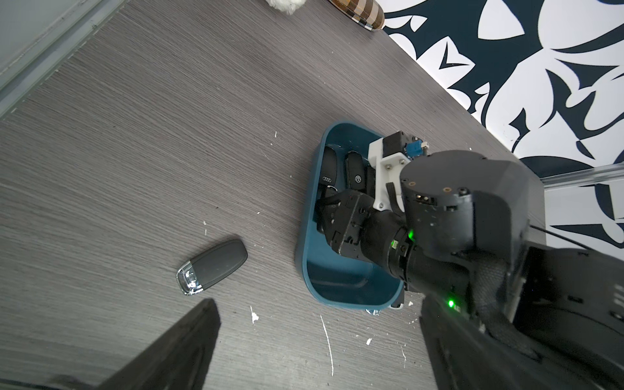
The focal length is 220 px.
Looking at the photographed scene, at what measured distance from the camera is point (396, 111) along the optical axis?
492 mm

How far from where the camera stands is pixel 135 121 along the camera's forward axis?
10.78 inches

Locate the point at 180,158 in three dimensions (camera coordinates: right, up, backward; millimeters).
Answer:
(-178, 36, -286)

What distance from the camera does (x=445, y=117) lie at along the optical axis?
0.573 metres

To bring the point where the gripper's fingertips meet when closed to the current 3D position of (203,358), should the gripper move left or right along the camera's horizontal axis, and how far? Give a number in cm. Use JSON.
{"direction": "left", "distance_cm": 4.6}

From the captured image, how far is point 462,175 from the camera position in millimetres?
133

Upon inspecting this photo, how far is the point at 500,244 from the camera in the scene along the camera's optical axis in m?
0.126

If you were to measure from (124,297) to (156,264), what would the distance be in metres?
0.040

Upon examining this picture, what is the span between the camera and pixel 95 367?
0.218 meters

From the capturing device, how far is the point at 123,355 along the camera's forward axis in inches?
8.96

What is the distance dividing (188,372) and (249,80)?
356mm

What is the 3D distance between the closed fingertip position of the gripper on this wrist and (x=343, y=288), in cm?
25.5

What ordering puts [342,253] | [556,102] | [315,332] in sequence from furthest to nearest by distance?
[556,102] > [315,332] > [342,253]

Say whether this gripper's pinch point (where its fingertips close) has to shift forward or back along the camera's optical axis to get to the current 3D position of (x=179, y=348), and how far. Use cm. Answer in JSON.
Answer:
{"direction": "back", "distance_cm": 2.1}

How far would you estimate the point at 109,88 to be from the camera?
0.885ft

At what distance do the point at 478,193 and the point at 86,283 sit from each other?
357 millimetres

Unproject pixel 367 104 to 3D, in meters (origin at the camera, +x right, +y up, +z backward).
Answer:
(0.105, 0.162, -0.453)

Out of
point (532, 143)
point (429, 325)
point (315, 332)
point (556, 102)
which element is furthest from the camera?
point (532, 143)

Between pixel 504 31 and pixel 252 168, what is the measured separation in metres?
0.603

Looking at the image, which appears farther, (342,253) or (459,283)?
(342,253)

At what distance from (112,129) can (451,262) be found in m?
0.374

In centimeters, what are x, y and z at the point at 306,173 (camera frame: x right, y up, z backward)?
(-1.6, 2.4, -36.0)

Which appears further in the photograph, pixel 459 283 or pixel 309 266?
pixel 309 266

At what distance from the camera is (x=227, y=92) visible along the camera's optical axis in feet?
1.084

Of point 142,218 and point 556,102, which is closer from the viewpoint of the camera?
point 142,218

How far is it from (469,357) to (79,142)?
376mm

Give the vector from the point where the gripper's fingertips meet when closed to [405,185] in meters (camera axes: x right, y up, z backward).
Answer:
(0.060, 0.052, -0.053)
